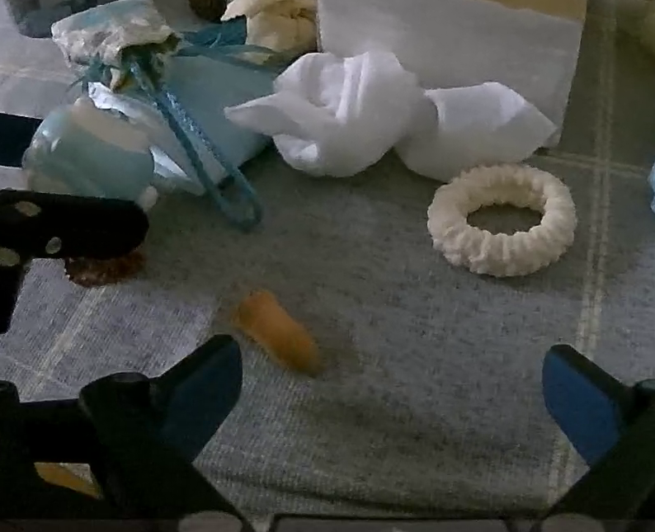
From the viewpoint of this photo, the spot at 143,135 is 198 mm away.
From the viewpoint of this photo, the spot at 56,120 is 181 mm away.
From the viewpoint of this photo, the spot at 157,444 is 77 mm away.
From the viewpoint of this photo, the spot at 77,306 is 195 mm away.
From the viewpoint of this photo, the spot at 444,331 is 176 mm away.
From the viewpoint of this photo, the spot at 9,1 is 308 mm away.
